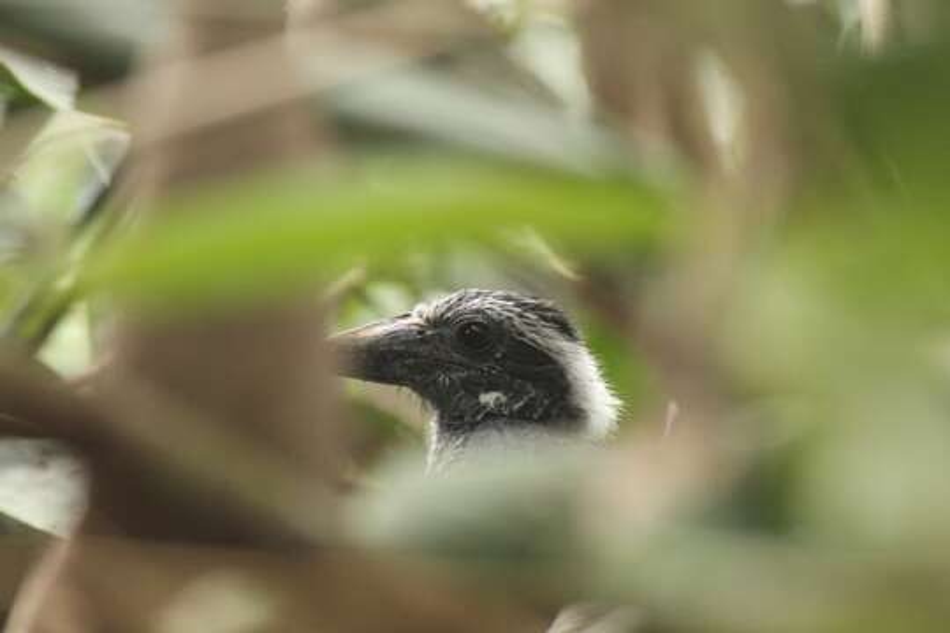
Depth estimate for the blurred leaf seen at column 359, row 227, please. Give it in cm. 46.3
